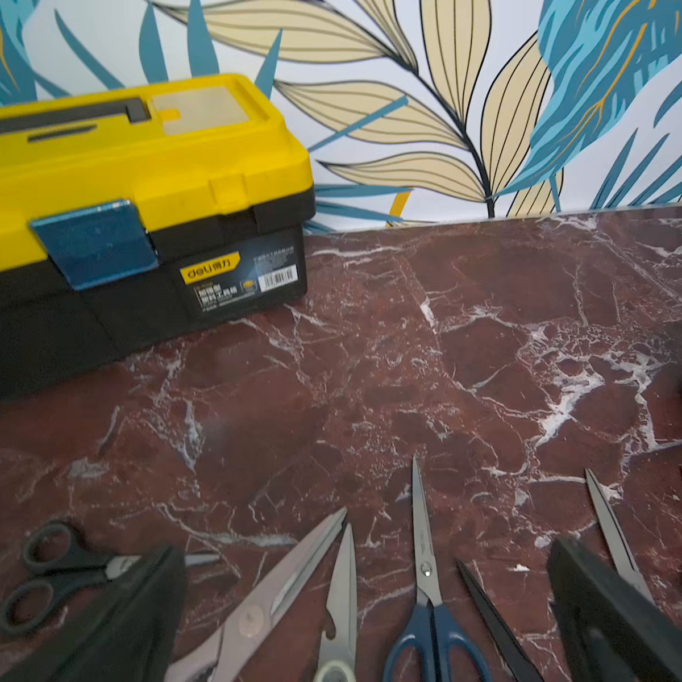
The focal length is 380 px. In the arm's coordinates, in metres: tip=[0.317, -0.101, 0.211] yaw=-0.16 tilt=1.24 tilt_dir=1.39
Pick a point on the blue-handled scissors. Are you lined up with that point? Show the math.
Blue-handled scissors: at (432, 633)
Spot straight below the gripper: (351, 659)
Gap right in the image: about 0.052 m
Gap up in the image: about 0.012 m
Image right, in the arm's axes = (cos(yaw), sin(yaw)) = (cos(-0.16), sin(-0.16)) = (0.987, -0.159)
Image up, in the arm's axes = (-sin(yaw), cos(yaw)) = (0.159, 0.987)
Move = gap right * image right + gap up * image up = 0.052 * (0.987, -0.159) + 0.012 * (0.159, 0.987) = (0.053, 0.004) m
Target = tip + move = (0.317, -0.101) + (0.053, 0.004) = (0.370, -0.097) m
Distance to move = sqrt(0.053^2 + 0.004^2) = 0.053 m
Lined up (within 0.02 m)? 0.053 >= 0.02, so no
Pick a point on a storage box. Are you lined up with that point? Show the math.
Storage box: at (34, 237)
Spot straight below the gripper: (351, 659)
Gap right in the image: about -0.226 m
Gap up in the image: about 0.204 m
Image right, in the arm's axes = (cos(yaw), sin(yaw)) = (cos(-0.16), sin(-0.16)) = (0.987, -0.159)
Image up, in the arm's axes = (-sin(yaw), cos(yaw)) = (0.159, 0.987)
Move = gap right * image right + gap up * image up = -0.226 * (0.987, -0.159) + 0.204 * (0.159, 0.987) = (-0.191, 0.237) m
Target = tip + move = (0.317, -0.101) + (-0.191, 0.237) = (0.126, 0.136) m
Distance to move = sqrt((-0.191)^2 + 0.237^2) = 0.304 m
Lined up (within 0.02 m)? 0.304 >= 0.02, so no
